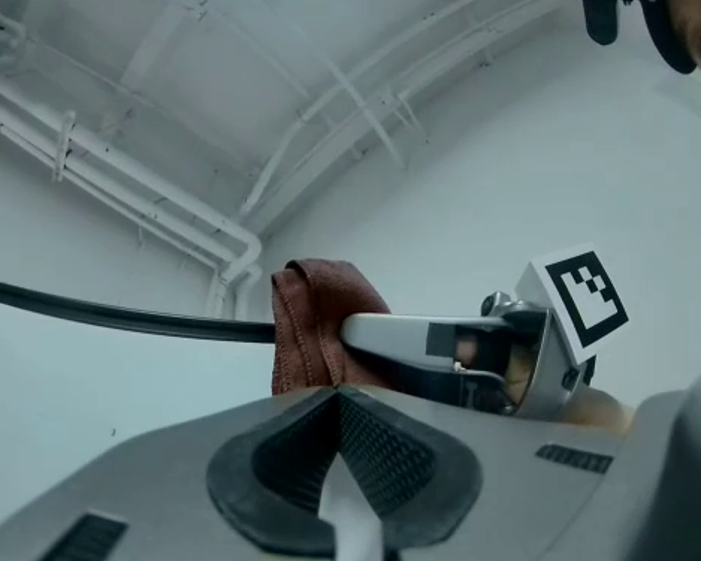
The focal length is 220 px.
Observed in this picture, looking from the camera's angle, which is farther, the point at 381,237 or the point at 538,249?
the point at 381,237

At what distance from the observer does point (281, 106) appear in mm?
1455

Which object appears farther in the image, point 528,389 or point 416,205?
point 416,205

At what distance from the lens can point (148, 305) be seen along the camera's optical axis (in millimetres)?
984

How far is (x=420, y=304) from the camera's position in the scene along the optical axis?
1.041m

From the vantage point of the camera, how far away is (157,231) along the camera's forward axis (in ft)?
3.589

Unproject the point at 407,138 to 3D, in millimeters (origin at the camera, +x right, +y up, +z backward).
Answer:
(451, 1087, -1556)

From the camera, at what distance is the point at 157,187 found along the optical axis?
36.39 inches

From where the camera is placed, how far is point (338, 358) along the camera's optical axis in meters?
0.152

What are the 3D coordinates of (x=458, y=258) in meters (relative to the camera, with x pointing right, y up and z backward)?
(0.501, 0.103, -1.008)

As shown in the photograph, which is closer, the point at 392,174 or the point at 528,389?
the point at 528,389

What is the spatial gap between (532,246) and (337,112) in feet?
5.509

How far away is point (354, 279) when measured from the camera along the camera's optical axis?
0.615ft

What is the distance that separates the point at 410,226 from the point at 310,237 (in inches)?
34.33

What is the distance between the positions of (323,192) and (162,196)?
1.302m

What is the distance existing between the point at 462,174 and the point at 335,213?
944 millimetres

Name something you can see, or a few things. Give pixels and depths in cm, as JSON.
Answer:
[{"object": "cloth", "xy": [313, 319], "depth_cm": 16.2}]

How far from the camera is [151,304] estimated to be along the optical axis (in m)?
1.006
